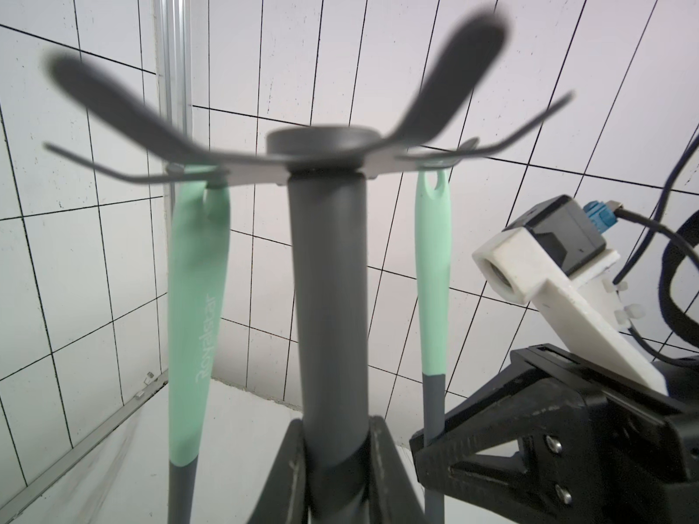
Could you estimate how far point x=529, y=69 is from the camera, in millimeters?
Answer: Point x=529, y=69 has a depth from the camera of 336mm.
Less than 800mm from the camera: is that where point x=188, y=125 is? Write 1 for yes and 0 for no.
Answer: 1
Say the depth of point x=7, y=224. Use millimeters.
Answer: The range from the camera to point x=7, y=224 is 283mm.
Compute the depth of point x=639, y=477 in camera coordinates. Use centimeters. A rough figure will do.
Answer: The z-distance from the camera to point x=639, y=477 is 12cm.
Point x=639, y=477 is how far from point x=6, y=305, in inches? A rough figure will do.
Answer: distance from point x=6, y=305 to point x=639, y=477 is roughly 20in
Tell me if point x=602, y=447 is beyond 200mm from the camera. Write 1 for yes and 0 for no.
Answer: 0
